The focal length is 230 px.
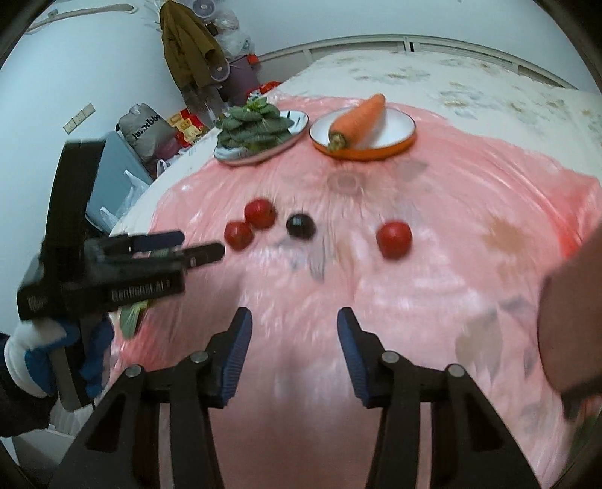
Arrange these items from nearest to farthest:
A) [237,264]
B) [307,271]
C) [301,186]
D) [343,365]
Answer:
[343,365], [307,271], [237,264], [301,186]

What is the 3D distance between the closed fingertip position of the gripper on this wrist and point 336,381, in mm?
65

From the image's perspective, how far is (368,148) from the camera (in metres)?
0.268

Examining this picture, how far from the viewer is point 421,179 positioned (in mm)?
232

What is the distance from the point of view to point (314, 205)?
0.256m

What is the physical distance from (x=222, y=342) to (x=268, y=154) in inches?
12.63

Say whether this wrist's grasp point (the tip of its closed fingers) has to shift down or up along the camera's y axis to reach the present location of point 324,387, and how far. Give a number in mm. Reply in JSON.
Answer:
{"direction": "down", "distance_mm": 61}

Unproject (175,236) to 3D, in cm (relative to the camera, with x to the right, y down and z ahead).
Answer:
(-12.7, -1.6, 22.2)

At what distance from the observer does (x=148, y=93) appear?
1127 millimetres

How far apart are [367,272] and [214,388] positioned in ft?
0.524

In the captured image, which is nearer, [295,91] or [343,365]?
[343,365]

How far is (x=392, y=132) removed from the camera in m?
0.297

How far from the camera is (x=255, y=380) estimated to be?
16.4cm

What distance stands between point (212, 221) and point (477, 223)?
31.0 cm

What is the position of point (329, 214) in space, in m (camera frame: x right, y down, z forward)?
(0.036, -0.040, 0.243)

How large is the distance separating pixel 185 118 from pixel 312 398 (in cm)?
196.0

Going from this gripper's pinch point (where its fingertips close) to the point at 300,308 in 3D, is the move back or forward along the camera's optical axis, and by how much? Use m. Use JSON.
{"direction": "forward", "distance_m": 0.061}

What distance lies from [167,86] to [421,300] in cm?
198.2

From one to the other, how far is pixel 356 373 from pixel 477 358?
12.6 cm

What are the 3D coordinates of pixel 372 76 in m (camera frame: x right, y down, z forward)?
(0.229, -0.518, 0.509)

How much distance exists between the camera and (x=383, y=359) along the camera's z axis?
0.227ft

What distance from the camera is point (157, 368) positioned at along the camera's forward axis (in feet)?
0.638

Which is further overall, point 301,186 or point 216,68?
point 216,68

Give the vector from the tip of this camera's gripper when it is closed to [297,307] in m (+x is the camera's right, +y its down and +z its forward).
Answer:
(0.001, 0.010, 0.063)

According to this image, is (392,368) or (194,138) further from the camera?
(194,138)

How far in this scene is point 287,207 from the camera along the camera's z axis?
0.872 ft

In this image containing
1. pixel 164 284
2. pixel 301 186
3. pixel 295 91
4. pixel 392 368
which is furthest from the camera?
pixel 295 91
